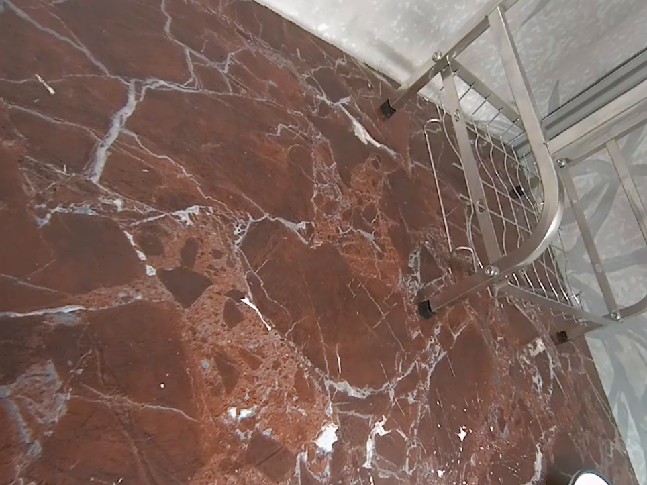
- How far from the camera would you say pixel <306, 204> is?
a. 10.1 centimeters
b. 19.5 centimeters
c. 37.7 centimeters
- c
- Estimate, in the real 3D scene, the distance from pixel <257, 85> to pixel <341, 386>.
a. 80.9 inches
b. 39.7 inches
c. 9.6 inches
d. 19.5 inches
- c
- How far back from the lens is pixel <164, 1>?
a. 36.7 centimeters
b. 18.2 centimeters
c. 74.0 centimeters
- a
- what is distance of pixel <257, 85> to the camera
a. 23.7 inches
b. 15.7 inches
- b
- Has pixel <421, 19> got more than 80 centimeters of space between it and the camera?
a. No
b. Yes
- a
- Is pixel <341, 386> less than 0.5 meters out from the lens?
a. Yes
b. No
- a
